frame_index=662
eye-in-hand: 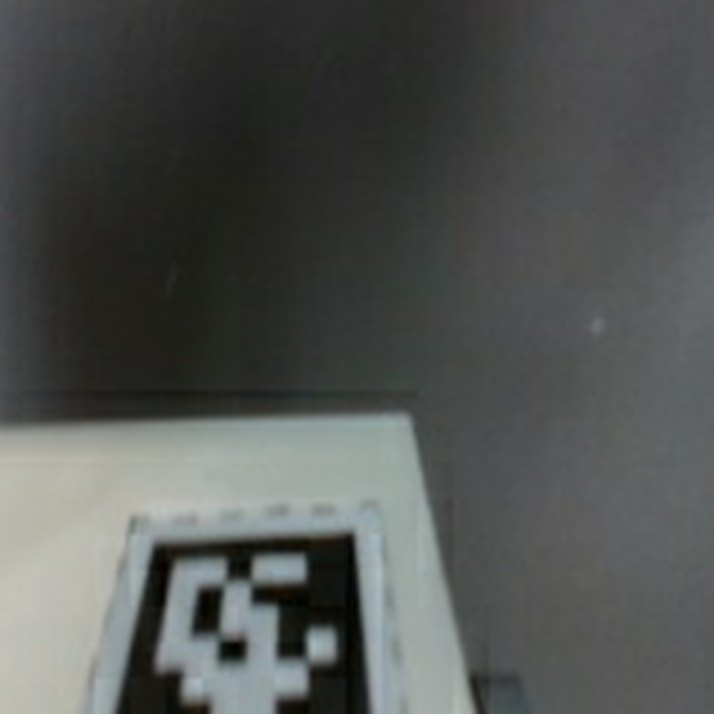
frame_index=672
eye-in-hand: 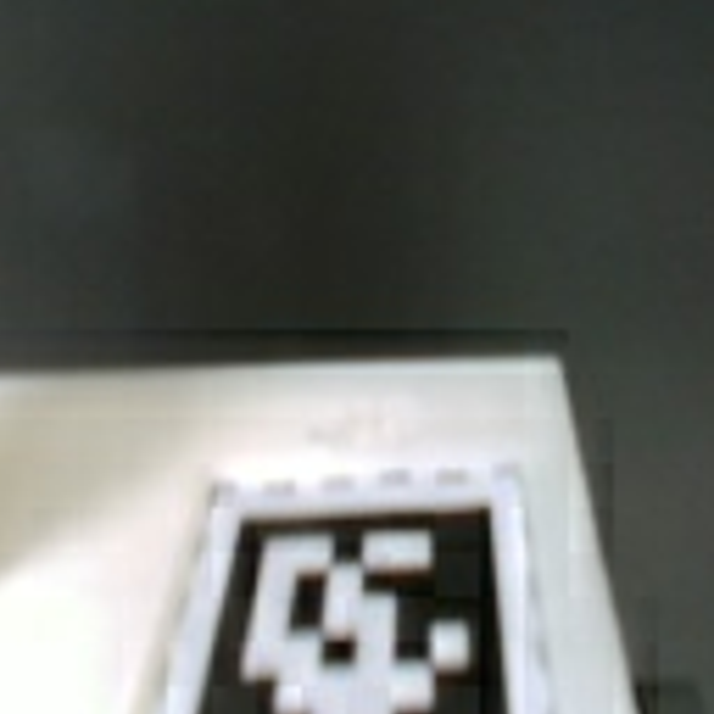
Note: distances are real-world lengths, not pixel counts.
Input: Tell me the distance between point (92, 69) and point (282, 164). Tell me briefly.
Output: Looks like 3.0 cm.
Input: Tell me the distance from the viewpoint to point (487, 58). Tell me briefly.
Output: 13.5 cm.
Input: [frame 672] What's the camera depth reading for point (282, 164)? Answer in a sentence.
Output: Its depth is about 14.1 cm.
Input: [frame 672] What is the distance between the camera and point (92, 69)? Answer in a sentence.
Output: Its depth is about 14.0 cm.
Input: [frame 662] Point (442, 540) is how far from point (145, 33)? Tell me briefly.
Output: Close to 8.0 cm.
